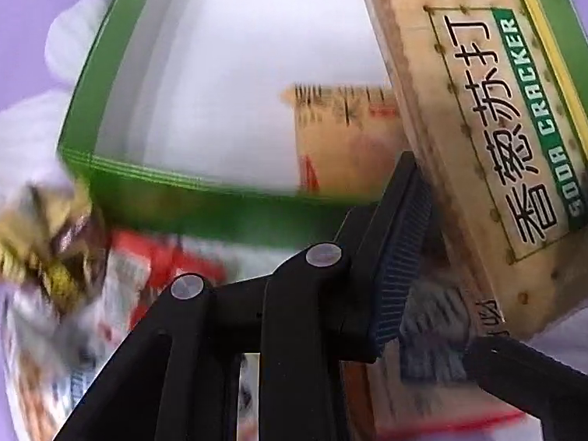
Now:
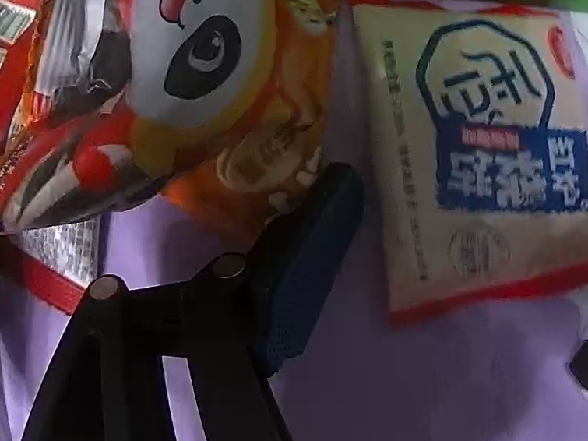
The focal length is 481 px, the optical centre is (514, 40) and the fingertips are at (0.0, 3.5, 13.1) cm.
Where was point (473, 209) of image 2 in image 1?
[422, 383]
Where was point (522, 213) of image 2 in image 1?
[452, 384]
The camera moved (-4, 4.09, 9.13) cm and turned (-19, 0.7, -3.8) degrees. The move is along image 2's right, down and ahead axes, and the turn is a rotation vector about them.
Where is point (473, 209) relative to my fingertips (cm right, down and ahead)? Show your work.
Match in image 1: (422, 383)
Lens distortion: too large to triangulate
Estimated depth ≈ 11.2 cm
Right of the camera ≈ -1.0 cm
Down from the camera ≈ 4.1 cm
Offset = (right, down, depth) - fingertips = (-1.0, 4.1, 11.2) - (0.0, 3.5, 13.1) = (-1.0, 0.6, -1.9) cm
Between the fingers? yes
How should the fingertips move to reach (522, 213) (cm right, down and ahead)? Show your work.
Match in image 1: (452, 384)
Lens distortion: too large to triangulate
Estimated depth ≈ 11.8 cm
Right of the camera ≈ 0.2 cm
Down from the camera ≈ 4.4 cm
Offset = (right, down, depth) - fingertips = (0.2, 4.4, 11.8) - (0.0, 3.5, 13.1) = (0.2, 0.9, -1.3) cm
Between the fingers? yes
